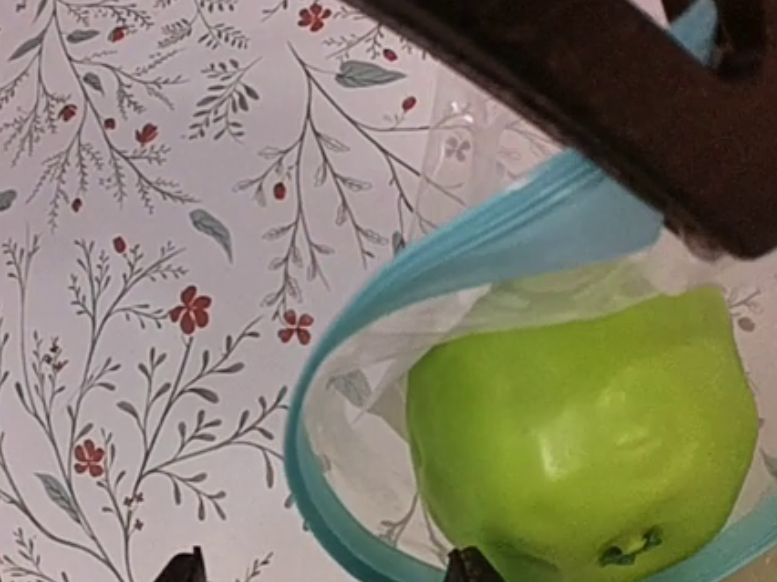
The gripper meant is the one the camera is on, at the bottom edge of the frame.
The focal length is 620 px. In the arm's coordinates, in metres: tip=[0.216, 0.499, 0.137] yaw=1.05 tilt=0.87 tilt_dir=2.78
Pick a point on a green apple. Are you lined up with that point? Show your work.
Green apple: pixel (582, 449)
Going straight down, the gripper lands at: (387, 542)
Offset right in the image ≈ 0.042 m
Offset up in the image ≈ 0.018 m
Image right, in the arm's axes = (cos(yaw), sin(yaw)) = (cos(1.05), sin(1.05)) = (0.498, 0.867)
Image up, in the arm's axes = (-sin(yaw), cos(yaw)) = (-0.867, 0.498)
Move = offset right × image right + offset up × image up = 0.042 × (0.498, 0.867) + 0.018 × (-0.867, 0.498) = (0.005, 0.045) m
Goal = tip + move = (0.216, 0.499) + (0.005, 0.045) = (0.221, 0.544) m
Length of the move = √(0.005² + 0.045²) = 0.045 m
Lined up (within 0.02 m)? 0.045 ≥ 0.02, so no
